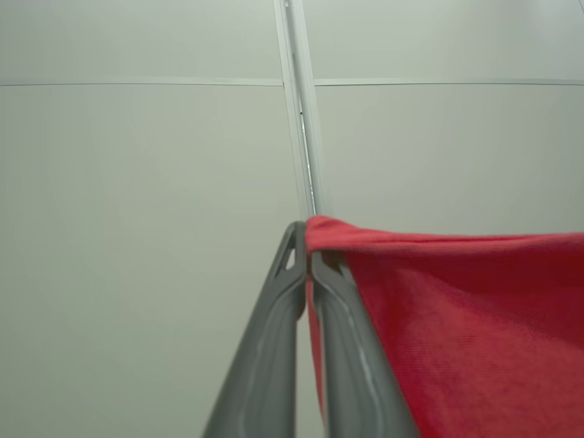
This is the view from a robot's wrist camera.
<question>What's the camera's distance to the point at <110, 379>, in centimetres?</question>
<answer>54.9</answer>
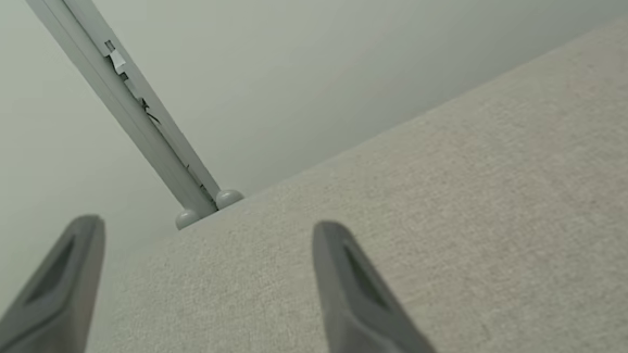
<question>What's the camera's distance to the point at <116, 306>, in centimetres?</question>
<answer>39.2</answer>
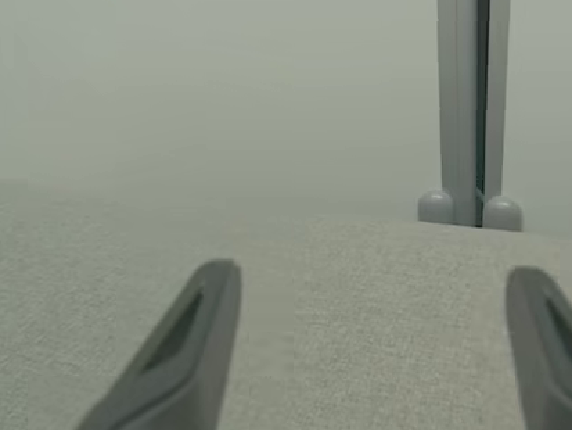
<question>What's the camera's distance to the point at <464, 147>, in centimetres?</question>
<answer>67.9</answer>
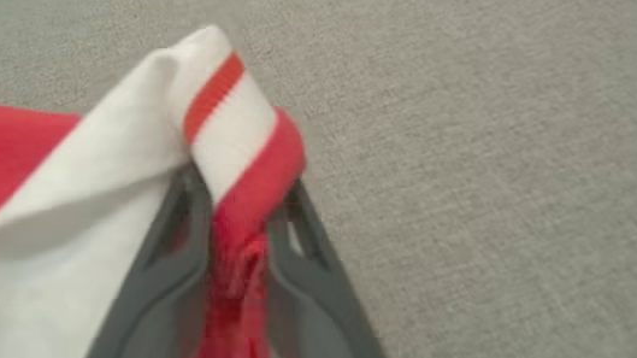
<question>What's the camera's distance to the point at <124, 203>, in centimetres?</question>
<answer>9.5</answer>
